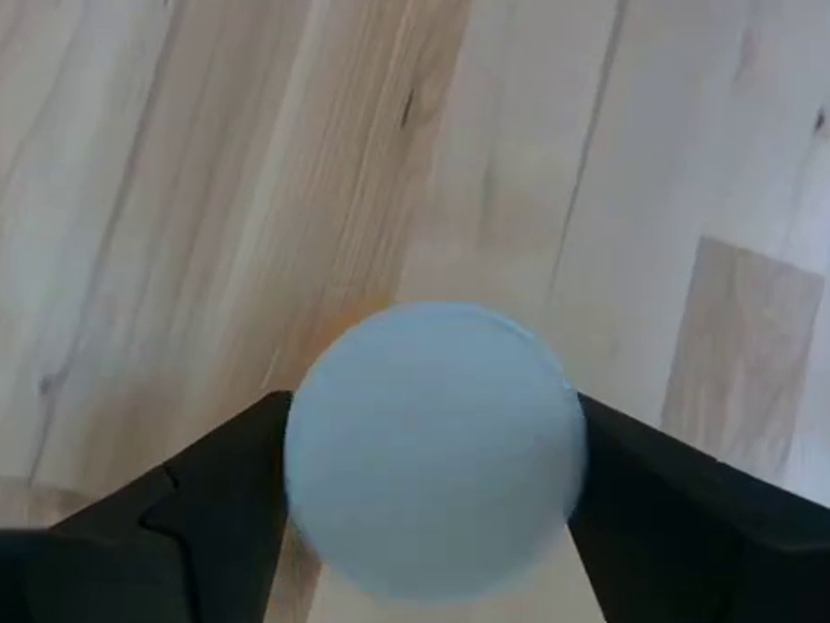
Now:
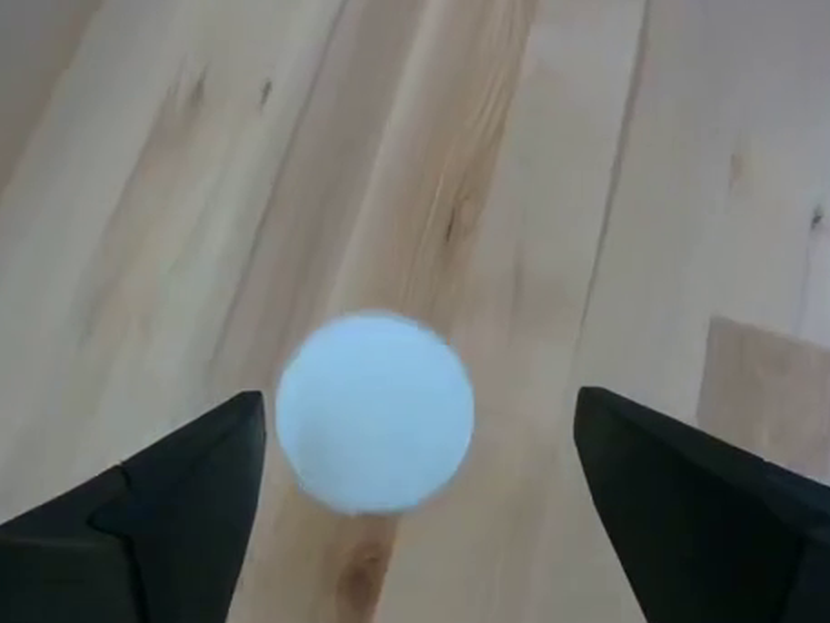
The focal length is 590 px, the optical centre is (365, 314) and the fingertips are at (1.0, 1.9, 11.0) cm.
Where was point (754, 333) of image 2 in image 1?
[743, 254]
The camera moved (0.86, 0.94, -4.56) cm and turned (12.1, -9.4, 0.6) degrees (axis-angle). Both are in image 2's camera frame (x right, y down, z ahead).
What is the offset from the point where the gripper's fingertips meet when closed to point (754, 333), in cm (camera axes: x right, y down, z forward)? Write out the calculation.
Match in image 1: (743, 254)
Lens distortion: small
Without the rotation = (743, 254) rotated by (-12.1, 9.4, -0.6) degrees = (897, 375)
Disparity in x = 897 - 754 = 143 px
Pixels from centre = 897 - 365 = 532 px
Depth = (focal length × move right - pixels from centre × move ahead) / disparity = (590 × 0.86 - 532 × (-4.56)) / 143 = (507.4 - (-2425.92)) / 143 = 2933.32 / 143 = 20.5 cm
Right of the camera = (x - centre x) × depth / focal length = (754 - 365) × 20.5 / 590 = 13.5 cm
Down from the camera = (y - centre y) × depth / focal length = (333 - 314) × 20.5 / 590 = 0.7 cm
Offset = (right, down, depth) - fingertips = (13.5, 0.7, 20.5) - (1.0, 1.9, 11.0) = (12.5, -1.2, 9.5) cm
Between the fingers? no
